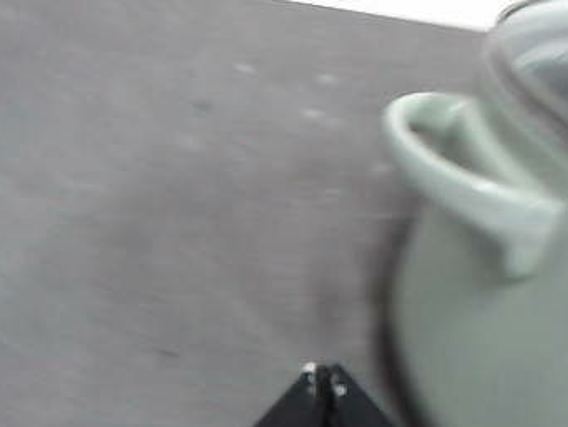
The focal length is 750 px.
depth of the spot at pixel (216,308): 33.4 cm
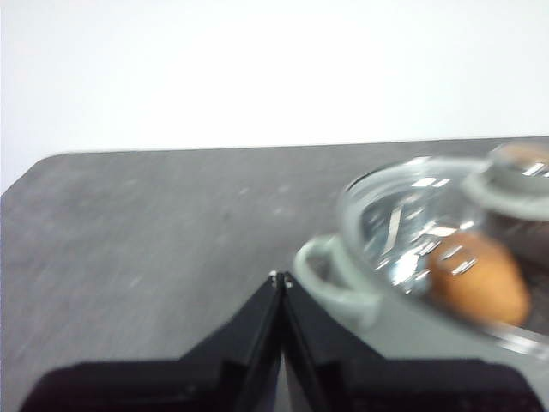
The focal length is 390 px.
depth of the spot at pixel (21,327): 37.0 cm
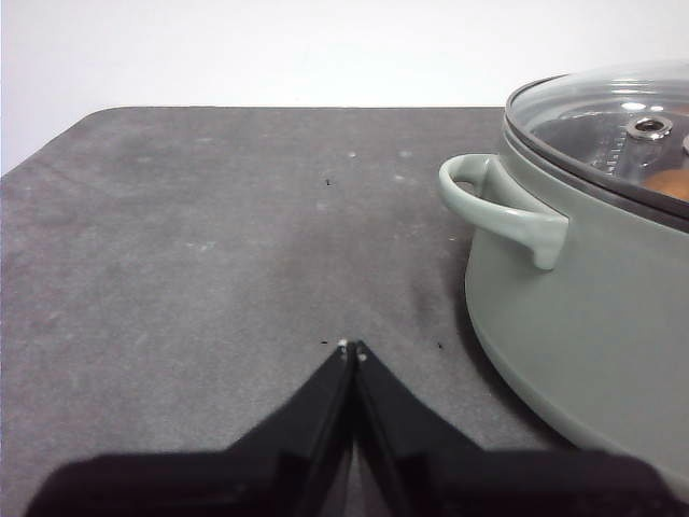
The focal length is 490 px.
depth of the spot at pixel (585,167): 18.9 cm
